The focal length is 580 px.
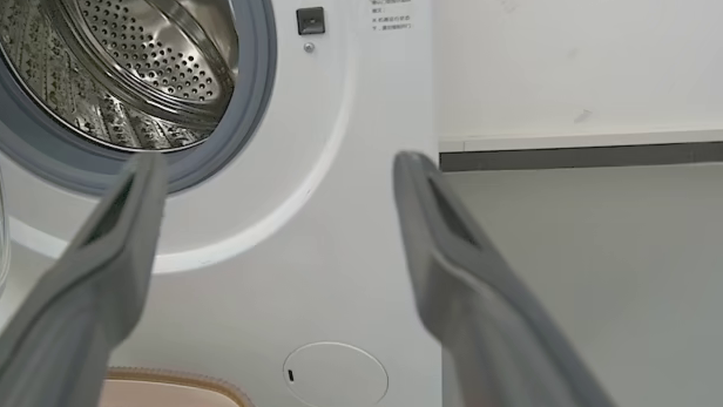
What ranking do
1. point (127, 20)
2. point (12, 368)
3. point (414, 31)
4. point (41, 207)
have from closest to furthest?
point (12, 368), point (414, 31), point (41, 207), point (127, 20)

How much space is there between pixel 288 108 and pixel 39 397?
0.453m

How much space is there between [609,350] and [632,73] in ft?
1.725

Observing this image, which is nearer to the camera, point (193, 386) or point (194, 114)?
point (193, 386)

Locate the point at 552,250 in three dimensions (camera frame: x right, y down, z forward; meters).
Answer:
(0.298, 0.071, 0.991)

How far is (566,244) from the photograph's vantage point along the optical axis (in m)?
0.999

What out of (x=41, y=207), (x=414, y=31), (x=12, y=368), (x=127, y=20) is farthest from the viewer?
(x=127, y=20)

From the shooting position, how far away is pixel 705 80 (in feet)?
3.574

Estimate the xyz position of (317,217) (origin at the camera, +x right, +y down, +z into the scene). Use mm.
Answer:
(-42, 13, 542)

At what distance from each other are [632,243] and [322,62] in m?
0.705

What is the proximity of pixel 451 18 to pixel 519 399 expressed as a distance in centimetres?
103.3

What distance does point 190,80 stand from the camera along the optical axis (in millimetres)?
889

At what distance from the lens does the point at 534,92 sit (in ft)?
3.642

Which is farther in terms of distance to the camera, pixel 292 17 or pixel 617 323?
pixel 617 323

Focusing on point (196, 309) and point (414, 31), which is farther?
point (196, 309)

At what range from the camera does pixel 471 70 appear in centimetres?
109.2

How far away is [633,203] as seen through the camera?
3.551ft

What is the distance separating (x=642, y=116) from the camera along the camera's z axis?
113.0 cm

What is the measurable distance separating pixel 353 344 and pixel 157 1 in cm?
57.7

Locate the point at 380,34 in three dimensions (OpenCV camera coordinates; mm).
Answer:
(14, -131, 444)

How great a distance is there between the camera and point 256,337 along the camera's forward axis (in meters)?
0.633

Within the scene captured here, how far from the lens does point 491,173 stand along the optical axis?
47.52 inches

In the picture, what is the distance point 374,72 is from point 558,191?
756 mm
